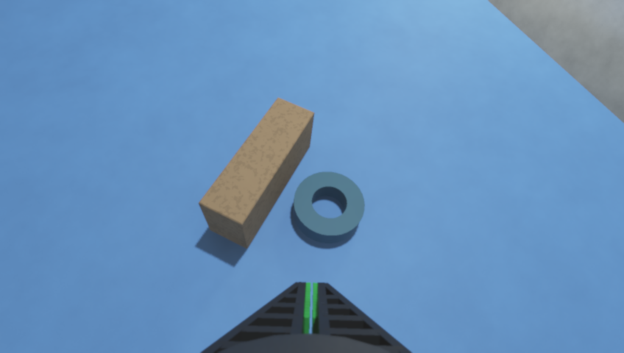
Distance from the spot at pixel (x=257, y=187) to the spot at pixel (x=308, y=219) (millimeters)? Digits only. 57
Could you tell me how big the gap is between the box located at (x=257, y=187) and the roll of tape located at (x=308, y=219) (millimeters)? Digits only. 14
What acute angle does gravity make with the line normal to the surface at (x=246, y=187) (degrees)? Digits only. 0
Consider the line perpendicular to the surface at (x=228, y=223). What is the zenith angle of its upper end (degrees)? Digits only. 90
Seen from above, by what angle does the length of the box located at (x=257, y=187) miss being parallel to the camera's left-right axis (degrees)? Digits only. 64
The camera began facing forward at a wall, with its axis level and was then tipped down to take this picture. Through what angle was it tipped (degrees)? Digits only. 58
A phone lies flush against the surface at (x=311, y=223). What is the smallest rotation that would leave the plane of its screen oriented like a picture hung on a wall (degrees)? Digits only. 90
